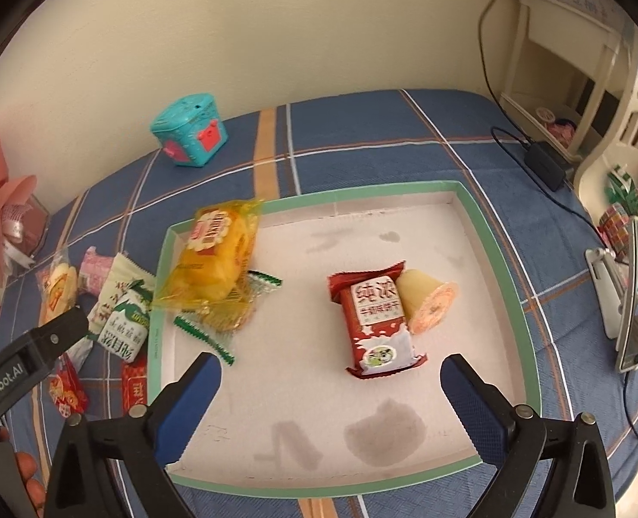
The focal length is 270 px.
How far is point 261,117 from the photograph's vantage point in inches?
14.66

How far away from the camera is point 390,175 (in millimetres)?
268

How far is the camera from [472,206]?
0.212 meters

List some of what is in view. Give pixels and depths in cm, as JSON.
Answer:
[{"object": "red biscuit pack", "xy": [378, 318], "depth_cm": 17.1}, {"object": "jelly cup", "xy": [427, 301], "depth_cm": 15.9}, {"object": "yellow cake pack", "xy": [216, 258], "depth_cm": 16.2}, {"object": "tray", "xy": [492, 241], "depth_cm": 19.1}, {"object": "green-edged wrapper", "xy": [207, 340], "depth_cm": 19.5}]

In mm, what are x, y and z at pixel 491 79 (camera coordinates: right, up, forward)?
(348, 382, 367)

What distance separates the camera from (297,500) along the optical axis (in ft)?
0.438

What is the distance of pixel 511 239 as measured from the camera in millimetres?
218

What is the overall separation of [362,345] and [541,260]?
21.1 centimetres

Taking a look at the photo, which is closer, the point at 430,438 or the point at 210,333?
the point at 430,438

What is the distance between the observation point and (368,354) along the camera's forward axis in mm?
160

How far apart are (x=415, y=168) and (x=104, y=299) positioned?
1.192ft

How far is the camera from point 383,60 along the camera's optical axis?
1.156ft

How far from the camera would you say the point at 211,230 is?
17.5 cm

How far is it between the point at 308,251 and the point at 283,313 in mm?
60

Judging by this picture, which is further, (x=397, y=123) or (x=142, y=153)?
(x=142, y=153)

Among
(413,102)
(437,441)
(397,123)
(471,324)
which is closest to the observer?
(437,441)

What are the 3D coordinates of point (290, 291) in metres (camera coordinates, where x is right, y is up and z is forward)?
(-0.024, -0.027, 0.217)

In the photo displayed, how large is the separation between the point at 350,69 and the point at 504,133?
0.272 metres
